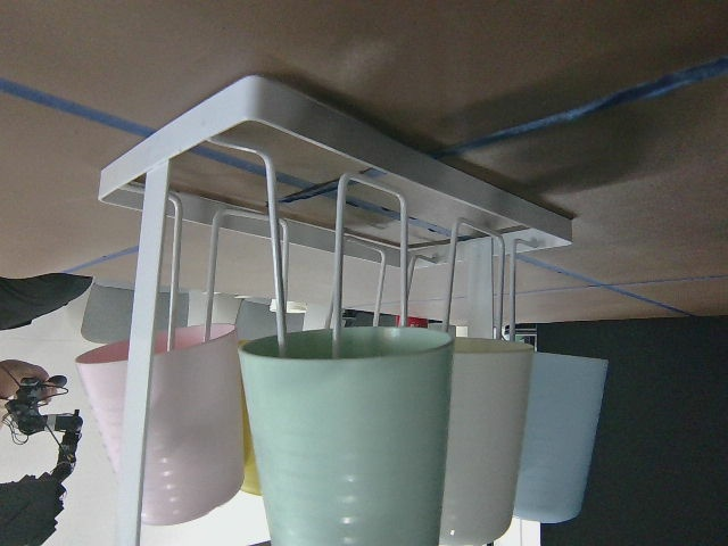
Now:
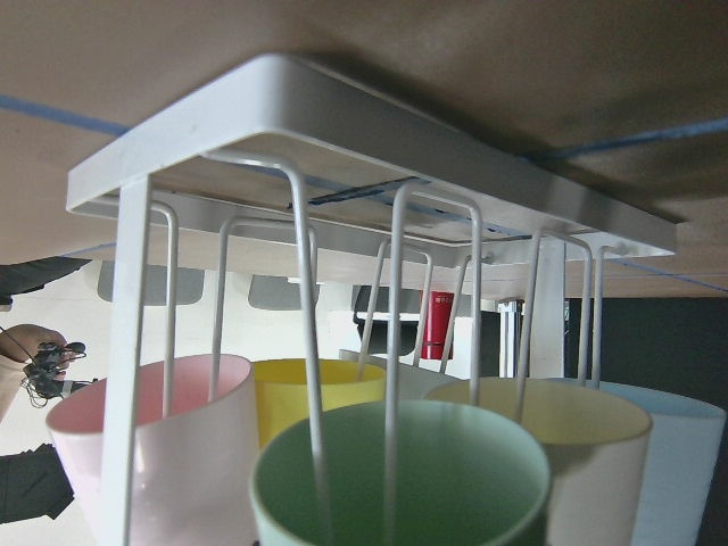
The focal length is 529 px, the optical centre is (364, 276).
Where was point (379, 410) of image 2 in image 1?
[327, 333]
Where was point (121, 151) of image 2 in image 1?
[148, 147]
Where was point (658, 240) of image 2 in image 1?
[553, 230]
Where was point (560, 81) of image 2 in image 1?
[429, 94]
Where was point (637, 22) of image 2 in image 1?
[456, 56]
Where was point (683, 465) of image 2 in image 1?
[570, 395]
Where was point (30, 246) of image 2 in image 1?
[40, 258]
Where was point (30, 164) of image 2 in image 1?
[74, 163]
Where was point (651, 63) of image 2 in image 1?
[477, 81]
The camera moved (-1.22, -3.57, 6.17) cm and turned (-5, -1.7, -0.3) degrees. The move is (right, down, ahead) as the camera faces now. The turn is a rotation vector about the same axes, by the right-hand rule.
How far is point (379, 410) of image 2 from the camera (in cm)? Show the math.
Match in image 1: (327, 333)
Lens distortion: small
With the camera's turn undone = (327, 333) rotated by (5, 1.7, 0.3) degrees = (343, 286)
Shift in y = 286 − 410 = -124 px
Pixels from centre = 286 − 276 = 10 px
Depth = (focal length × move down − pixels from centre × move ahead) ÷ shift = (529 × (-3.57) − 10 × 6.17) ÷ (-124) = (-1888.53 − 61.7) ÷ (-124) = -1950.23 ÷ (-124) = 15.7 cm
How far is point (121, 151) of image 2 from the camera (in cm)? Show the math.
Match in image 1: (148, 147)
Lens distortion: small
With the camera's turn undone = (148, 147) rotated by (5, 1.7, 0.3) degrees = (162, 98)
Shift in y = 98 − 151 = -53 px
Pixels from centre = 98 − 276 = -178 px
Depth = (focal length × move down − pixels from centre × move ahead) ÷ shift = (529 × (-3.57) − (-178) × 6.17) ÷ (-53) = (-1888.53 − (-1098.26)) ÷ (-53) = -790.27 ÷ (-53) = 14.9 cm
